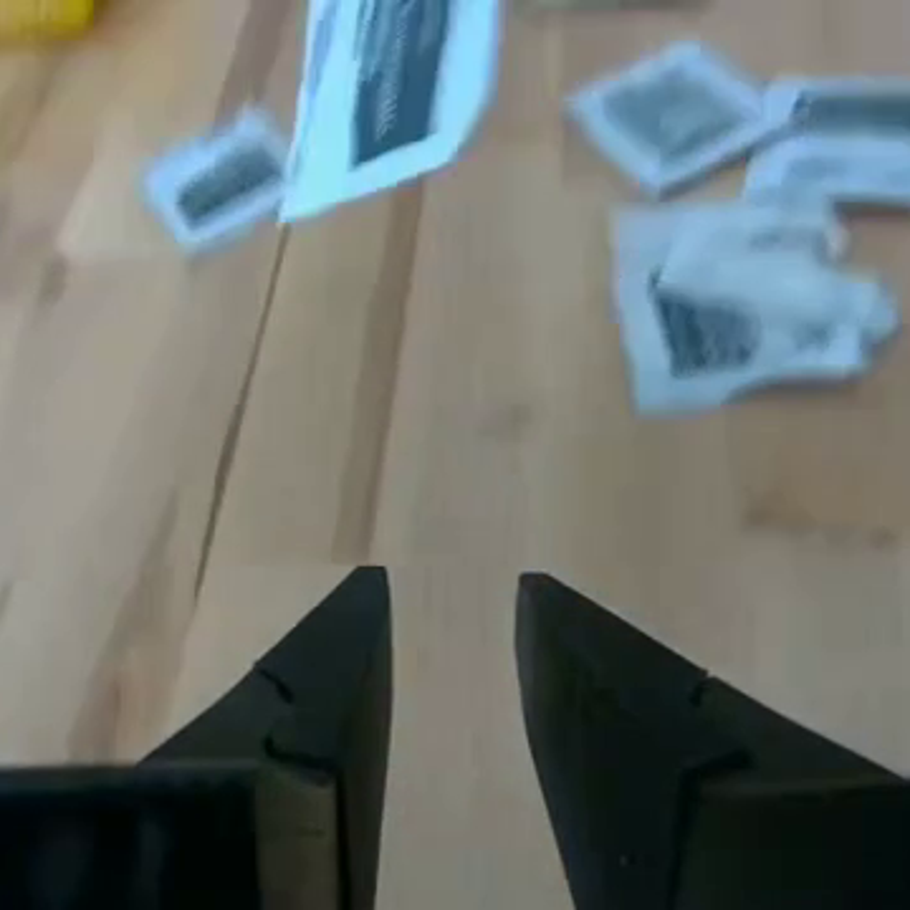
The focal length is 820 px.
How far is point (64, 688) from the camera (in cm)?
20.1
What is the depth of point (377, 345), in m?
0.24
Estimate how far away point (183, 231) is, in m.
0.28
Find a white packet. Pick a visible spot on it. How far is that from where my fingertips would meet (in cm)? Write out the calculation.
Where the fingertips would meet: pixel (460, 605), depth ≈ 11.0 cm
White packet: pixel (671, 115), depth ≈ 26.4 cm
Forward = object depth - fingertip depth = 26.4 - 11.0 = 15.4 cm
Right of the fingertips ≈ 8.3 cm
Down from the fingertips ≈ -13.1 cm
Straight-line distance = √(forward² + right² + down²) = √(15.4² + 8.3² + (-13.1)²) = 21.9 cm
